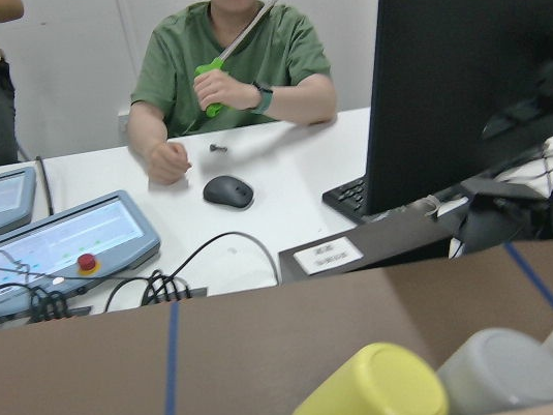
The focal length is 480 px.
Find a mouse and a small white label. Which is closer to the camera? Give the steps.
Mouse: pixel (225, 189), depth: about 90.6 cm
Small white label: pixel (331, 255), depth: about 65.1 cm
Comparison: 65.1 < 90.6
Answer: small white label
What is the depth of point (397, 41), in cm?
47.5
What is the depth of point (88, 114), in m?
2.401
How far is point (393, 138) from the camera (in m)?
0.543
